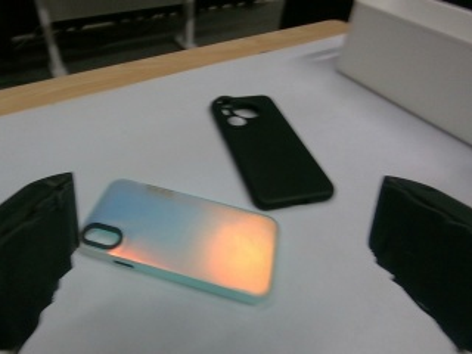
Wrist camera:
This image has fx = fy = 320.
Length of the iridescent case at (199,242) (longest side)?
A) 2.7 inches
B) 5.6 inches
C) 24.8 inches
D) 11.8 inches
B) 5.6 inches
Find the distance between the iridescent case at (199,242) and the black phone case at (285,177).
A) 4.1 inches
B) 8.1 inches
C) 5.8 inches
D) 11.4 inches
A) 4.1 inches
What's the z-distance of the black phone case at (285,177) from the camera?
A) 11.4 inches
B) 19.2 inches
A) 11.4 inches
